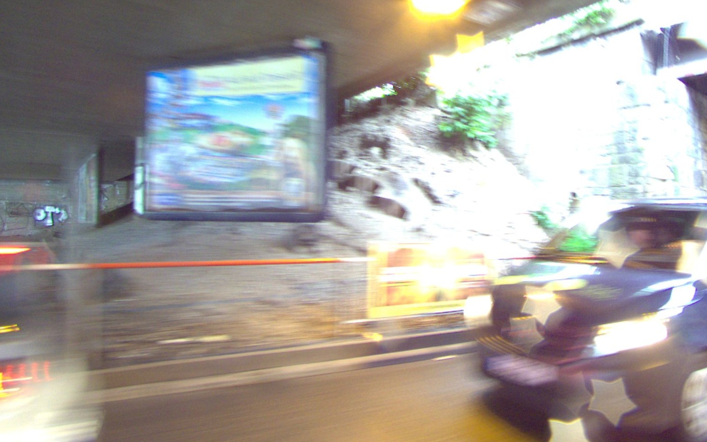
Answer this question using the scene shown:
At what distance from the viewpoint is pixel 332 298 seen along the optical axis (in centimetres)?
680

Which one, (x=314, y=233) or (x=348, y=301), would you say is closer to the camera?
(x=348, y=301)

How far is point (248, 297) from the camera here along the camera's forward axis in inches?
263

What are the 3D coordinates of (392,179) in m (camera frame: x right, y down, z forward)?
(0.87, -0.88, 10.58)

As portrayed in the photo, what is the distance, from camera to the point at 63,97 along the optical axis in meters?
13.3

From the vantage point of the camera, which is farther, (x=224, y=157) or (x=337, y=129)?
(x=337, y=129)

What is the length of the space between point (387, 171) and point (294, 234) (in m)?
3.36

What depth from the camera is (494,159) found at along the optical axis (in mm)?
12356

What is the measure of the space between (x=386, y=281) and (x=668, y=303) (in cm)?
322

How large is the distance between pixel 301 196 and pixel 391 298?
116 inches

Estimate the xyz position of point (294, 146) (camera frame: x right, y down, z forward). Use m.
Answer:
(-0.98, -1.20, 8.23)

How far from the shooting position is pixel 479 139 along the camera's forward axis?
41.6 feet

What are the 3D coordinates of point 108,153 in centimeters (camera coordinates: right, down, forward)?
(-1232, -328, 2565)

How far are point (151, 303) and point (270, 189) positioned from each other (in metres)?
2.78

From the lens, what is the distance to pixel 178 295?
21.7ft

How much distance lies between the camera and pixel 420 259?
6054 mm

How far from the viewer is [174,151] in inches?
367

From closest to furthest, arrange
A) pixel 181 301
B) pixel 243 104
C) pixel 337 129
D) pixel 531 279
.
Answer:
pixel 531 279, pixel 181 301, pixel 243 104, pixel 337 129

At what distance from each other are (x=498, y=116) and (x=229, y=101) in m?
7.30

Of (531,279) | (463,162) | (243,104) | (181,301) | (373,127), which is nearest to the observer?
(531,279)

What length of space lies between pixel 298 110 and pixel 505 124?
663 centimetres

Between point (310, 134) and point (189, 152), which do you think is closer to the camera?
point (310, 134)

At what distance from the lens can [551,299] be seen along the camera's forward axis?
3.54m
